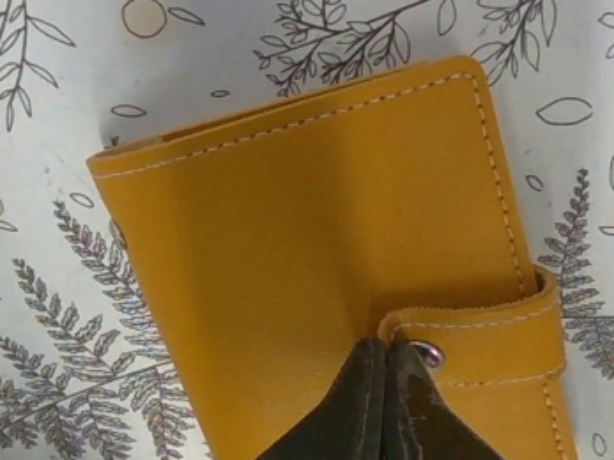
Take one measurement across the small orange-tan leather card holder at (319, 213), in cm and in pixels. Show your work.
Actual size ≈ 7.4 cm
Opposite edges: (176, 364), (533, 267)
Apparent size = √((533 - 176)² + (364 - 267)²) = 370 px
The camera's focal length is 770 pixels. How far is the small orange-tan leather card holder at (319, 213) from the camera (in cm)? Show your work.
Distance = focal length × actual size / apparent size = 770 × 7.4 / 370 = 15.4 cm
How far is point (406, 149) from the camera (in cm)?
14.0
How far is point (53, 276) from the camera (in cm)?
17.0
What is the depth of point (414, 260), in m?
0.148
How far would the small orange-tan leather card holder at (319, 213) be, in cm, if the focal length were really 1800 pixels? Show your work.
Distance = focal length × actual size / apparent size = 1800 × 7.4 / 370 = 36.0 cm
